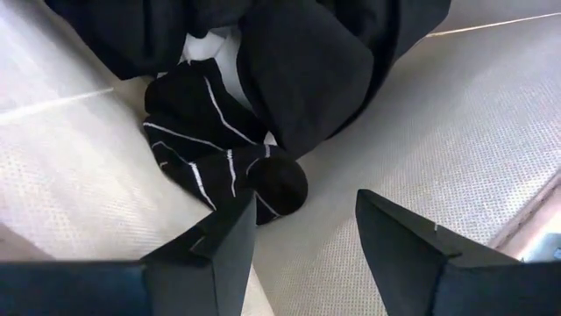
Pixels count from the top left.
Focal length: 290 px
Work out how far the spot at pixel (446, 298) is from the camera's viewpoint. Answer in cm. A rough figure will do. Number only.
Answer: 6
What's the distance to the spot at pixel (201, 59) from the camera position (cm)? A rough figure will do. Number only.
Answer: 21
Can you tell how far the black garment @ (324, 61) is from the camera (cm)? A rough figure will do. Number only.
Answer: 18
Please identify which of the spot at pixel (414, 240) and the spot at pixel (109, 65) is nearest the camera.
Answer: spot at pixel (414, 240)
How far off is the spot at pixel (218, 272) from whoever took this picture (cm)? A rough figure will do. Number only.
Answer: 6
